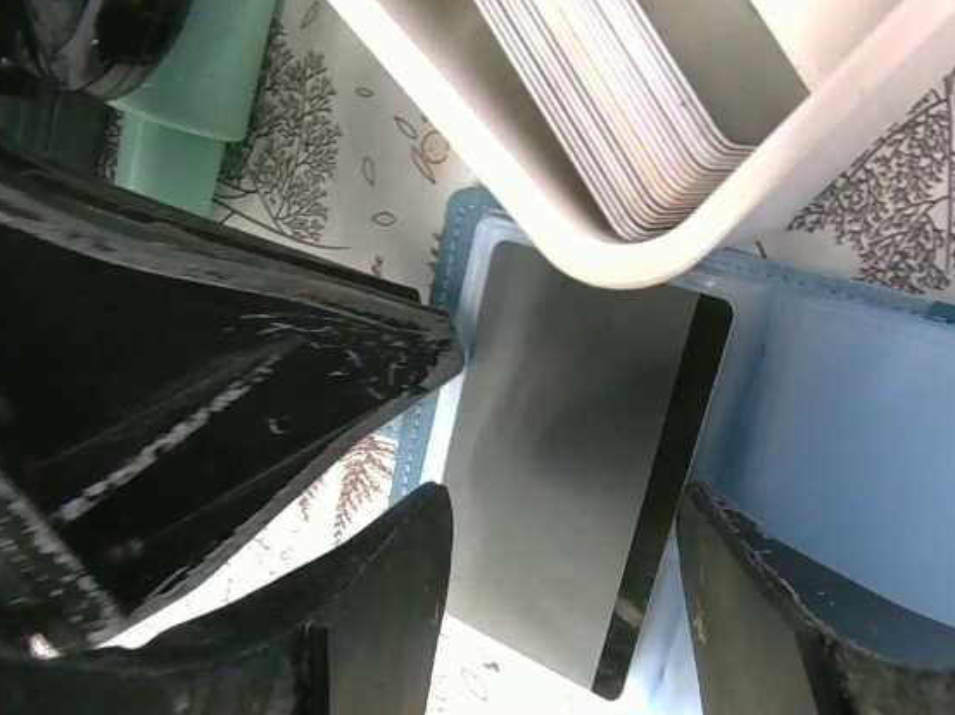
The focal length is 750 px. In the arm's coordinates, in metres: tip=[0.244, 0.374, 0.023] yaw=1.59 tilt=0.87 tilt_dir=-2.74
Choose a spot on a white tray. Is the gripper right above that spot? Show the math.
White tray: pixel (878, 37)
Spot straight below the gripper: (577, 492)
Offset right in the image ≈ 0.058 m
Offset up in the image ≈ 0.064 m
Image right, in the arm's axes = (cos(yaw), sin(yaw)) = (cos(1.59), sin(1.59)) = (-0.019, 1.000)
Image up, in the arm's axes = (-sin(yaw), cos(yaw)) = (-1.000, -0.019)
Move = offset right * image right + offset up * image up = 0.058 * (-0.019, 1.000) + 0.064 * (-1.000, -0.019) = (-0.065, 0.057) m
Target = tip + move = (0.244, 0.374) + (-0.065, 0.057) = (0.179, 0.431) m
Length of the move = sqrt((-0.065)^2 + 0.057^2) = 0.086 m
Lined up (within 0.02 m)? 0.086 >= 0.02, so no
